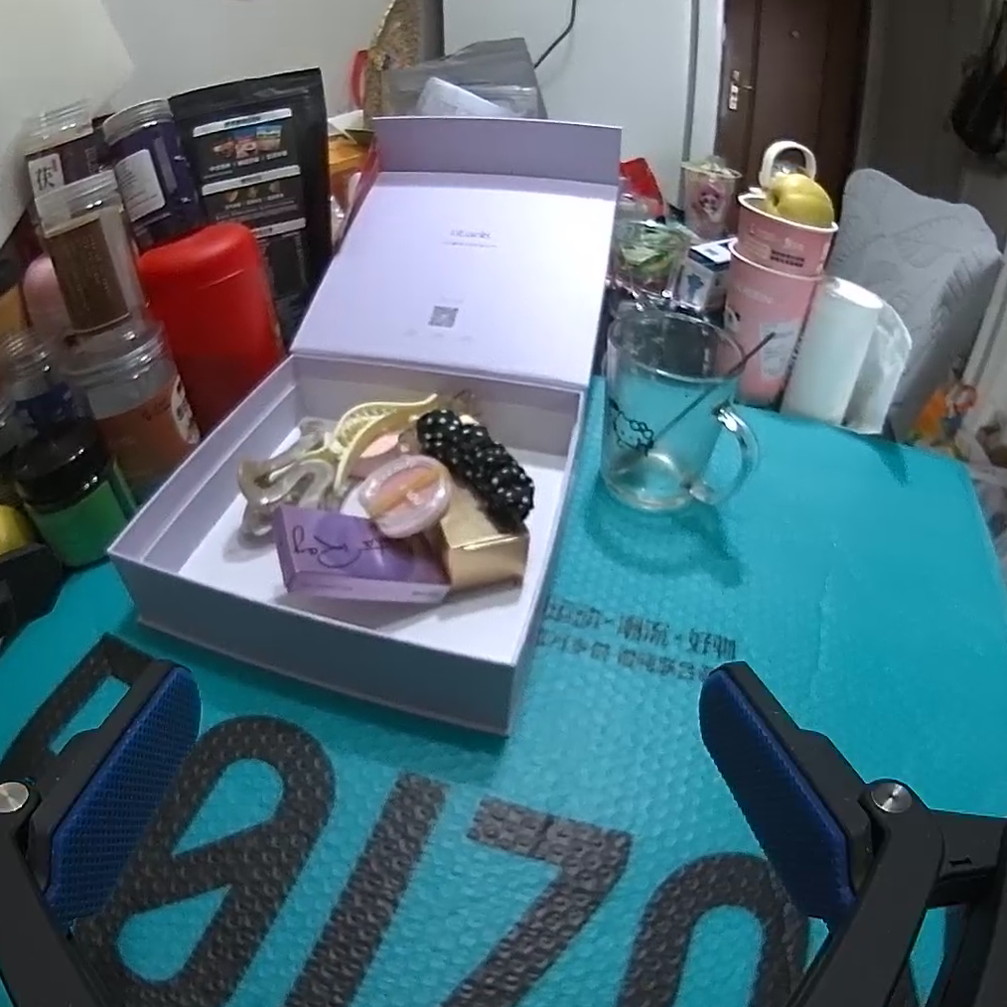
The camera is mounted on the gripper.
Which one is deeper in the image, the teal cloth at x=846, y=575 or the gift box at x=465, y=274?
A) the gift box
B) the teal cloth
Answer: A)
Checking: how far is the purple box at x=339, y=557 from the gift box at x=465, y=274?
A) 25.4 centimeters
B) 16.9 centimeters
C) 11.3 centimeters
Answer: A)
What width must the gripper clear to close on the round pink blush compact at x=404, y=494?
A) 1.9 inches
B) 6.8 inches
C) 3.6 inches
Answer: A)
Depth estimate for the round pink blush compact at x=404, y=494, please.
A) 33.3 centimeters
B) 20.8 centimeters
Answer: A)
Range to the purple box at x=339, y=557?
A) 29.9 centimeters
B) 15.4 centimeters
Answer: A)
